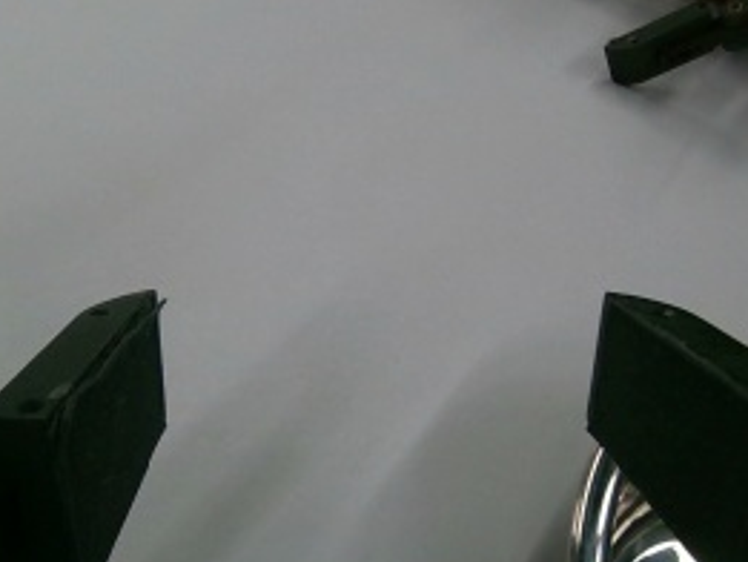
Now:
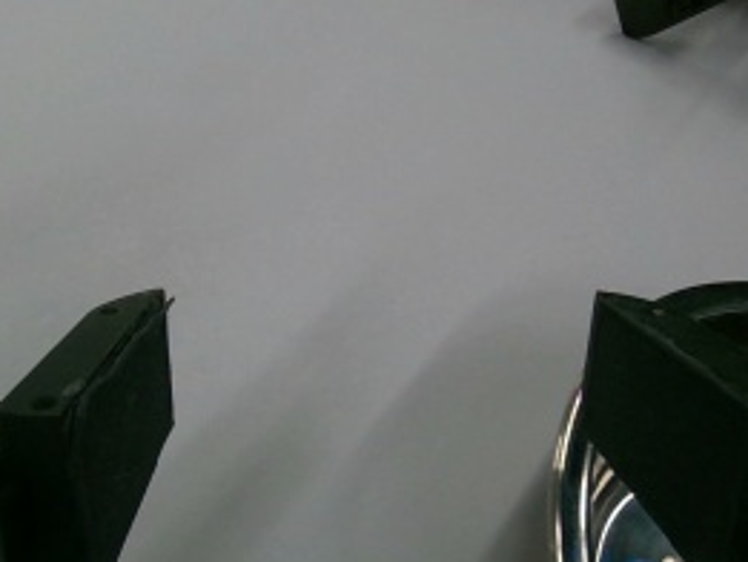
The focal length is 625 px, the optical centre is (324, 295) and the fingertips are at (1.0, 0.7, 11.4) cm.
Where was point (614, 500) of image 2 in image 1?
[631, 551]
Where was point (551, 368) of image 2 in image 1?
[558, 422]
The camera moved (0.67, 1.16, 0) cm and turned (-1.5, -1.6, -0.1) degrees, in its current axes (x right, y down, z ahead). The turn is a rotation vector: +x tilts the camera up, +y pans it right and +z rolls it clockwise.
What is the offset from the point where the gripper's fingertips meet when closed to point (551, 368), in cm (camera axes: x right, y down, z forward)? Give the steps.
Match in image 1: (558, 422)
Lens distortion: small
Corrected for the turn = (558, 422) rotated by (1.5, 1.6, 0.1) degrees = (577, 407)
Parallax in y = 407 - 368 = 39 px
Pixels from centre = 407 - 295 = 112 px
Depth = (focal length · move down - pixels from centre · move ahead) / parallax = (625 · 1.16 - 112 · 0) / 39 = (725 - 0) / 39 = 725 / 39 = 18.6 cm
Right of the camera = (x - centre x) · depth / focal length = (551 - 324) · 18.6 / 625 = 6.8 cm
Down from the camera = (y - centre y) · depth / focal length = (368 - 295) · 18.6 / 625 = 2.2 cm
Offset = (right, down, depth) - fingertips = (6.8, 2.2, 18.6) - (1.0, 0.7, 11.4) = (5.8, 1.5, 7.2) cm
Between the fingers? no
